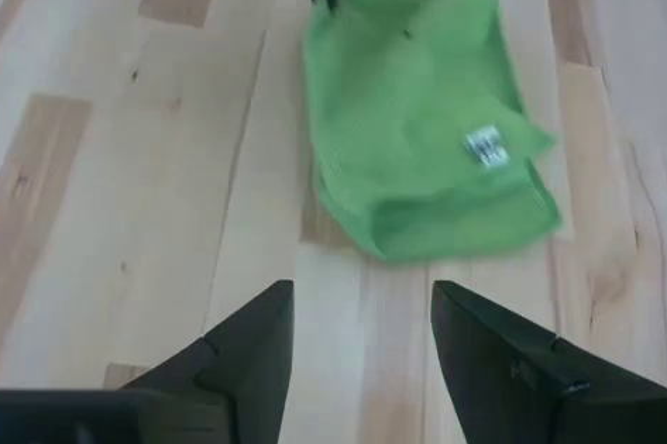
pointing at the lime green towel at (411, 82): required horizontal and vertical move
(Unit: cm) No need to be exact. -> right: 5 / up: 4
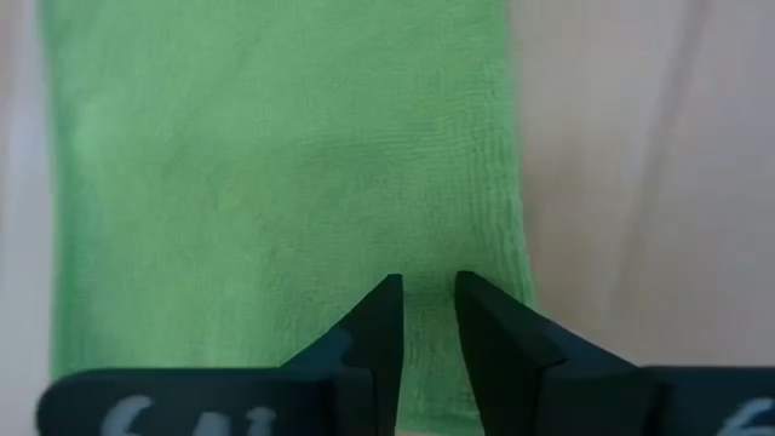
pointing at the green towel at (288, 158): required horizontal and vertical move
(Unit: cm) No need to be exact. -> left: 4 / up: 3
